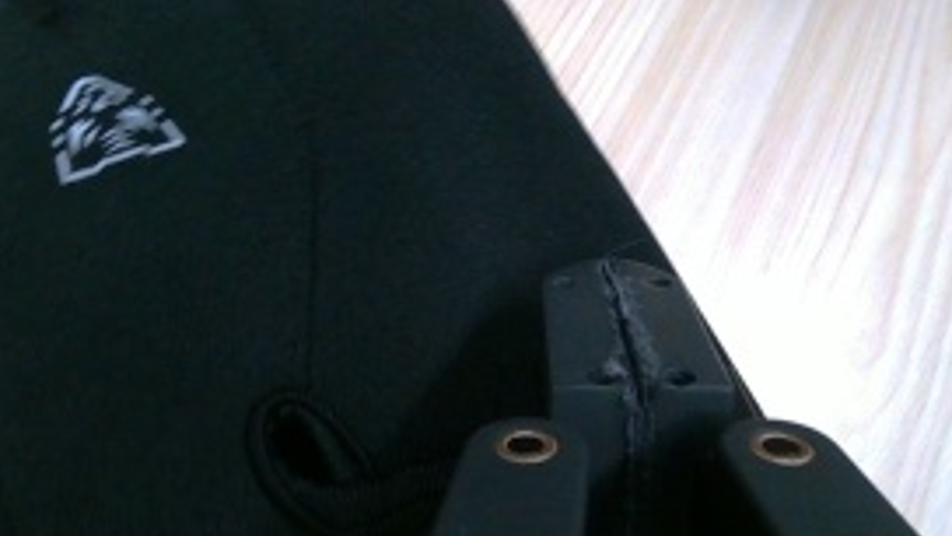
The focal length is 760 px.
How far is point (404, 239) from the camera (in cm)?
11.7
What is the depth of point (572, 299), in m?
0.098
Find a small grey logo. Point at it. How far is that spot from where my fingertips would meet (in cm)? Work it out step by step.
Where the fingertips would meet: at (604, 327), depth: about 11.4 cm
Small grey logo: at (113, 127), depth: about 10.8 cm
Ahead = object depth - fingertip depth = 10.8 - 11.4 = -0.6 cm
Right of the fingertips: about -7.1 cm
Down from the fingertips: about -2.9 cm
Straight-line distance = sqrt(ahead^2 + right^2 + down^2) = sqrt((-0.6)^2 + (-7.1)^2 + (-2.9)^2) = 7.7 cm
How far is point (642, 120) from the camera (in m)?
0.159
